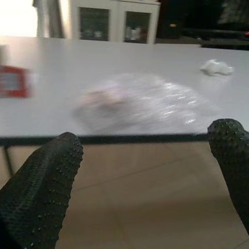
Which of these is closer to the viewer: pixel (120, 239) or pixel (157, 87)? pixel (157, 87)
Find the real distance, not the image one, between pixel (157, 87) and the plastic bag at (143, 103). 1.9 in
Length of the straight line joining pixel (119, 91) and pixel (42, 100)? 5.0 in
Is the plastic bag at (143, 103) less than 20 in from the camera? yes
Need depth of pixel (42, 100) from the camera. 12.7 in
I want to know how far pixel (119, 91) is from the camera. 11.0 in
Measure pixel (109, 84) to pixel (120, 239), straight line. 27.5 in
